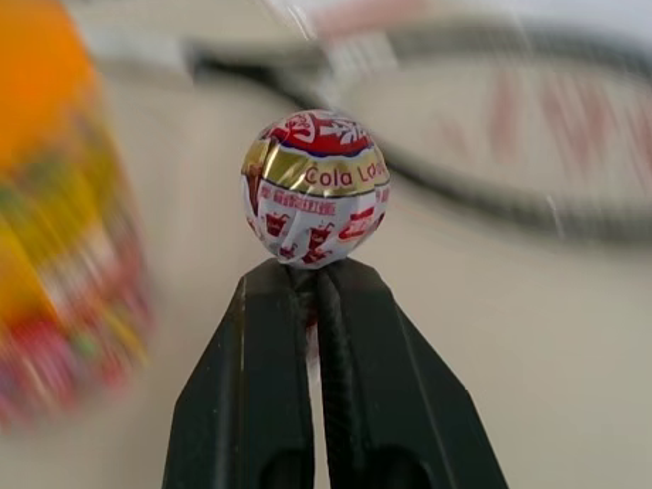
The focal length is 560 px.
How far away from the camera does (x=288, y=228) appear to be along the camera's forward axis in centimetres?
8.6

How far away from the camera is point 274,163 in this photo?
85 mm

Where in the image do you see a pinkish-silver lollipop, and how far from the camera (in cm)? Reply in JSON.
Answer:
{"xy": [315, 187], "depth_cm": 8.3}

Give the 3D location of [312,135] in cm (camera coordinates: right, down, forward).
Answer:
(-0.2, -1.7, 8.7)

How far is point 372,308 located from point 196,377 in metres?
0.026

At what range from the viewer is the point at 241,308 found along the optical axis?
79mm

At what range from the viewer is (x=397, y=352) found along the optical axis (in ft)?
0.231

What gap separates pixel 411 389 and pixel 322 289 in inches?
0.95

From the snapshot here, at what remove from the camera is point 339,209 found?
0.276 ft

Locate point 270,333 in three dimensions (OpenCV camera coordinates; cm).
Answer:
(-0.7, 1.1, 7.2)

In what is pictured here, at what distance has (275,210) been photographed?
0.085m

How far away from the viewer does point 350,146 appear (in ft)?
0.287

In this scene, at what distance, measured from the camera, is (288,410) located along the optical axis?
0.062 meters
